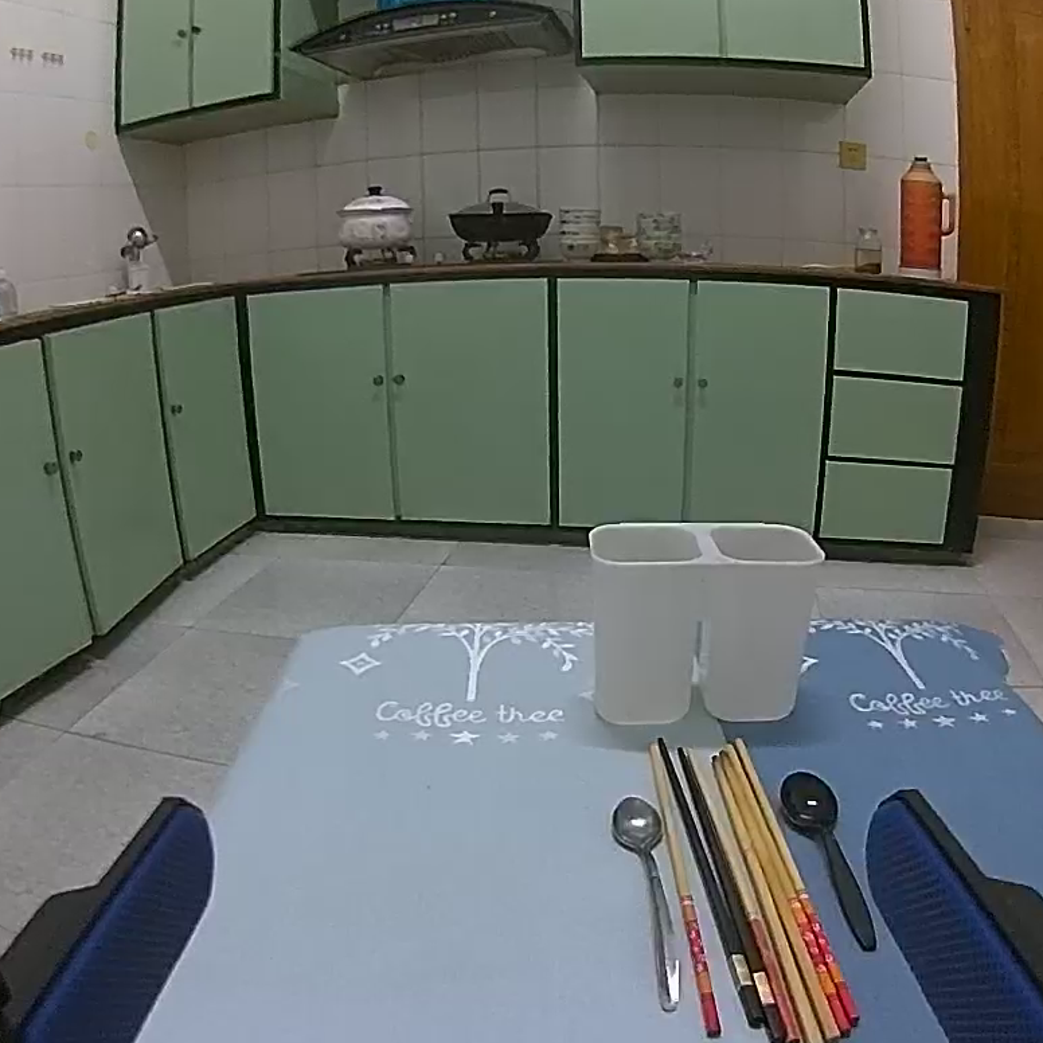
Question: Tell me if the white two-compartment holder at column 737, row 586 would slide into a 4 inches opening without touching the sides.
[A] No
[B] Yes
Answer: A

Question: How far into the scene is the metal spoon at column 640, row 828, counting from the camera?
[A] 11 inches
[B] 17 inches
Answer: B

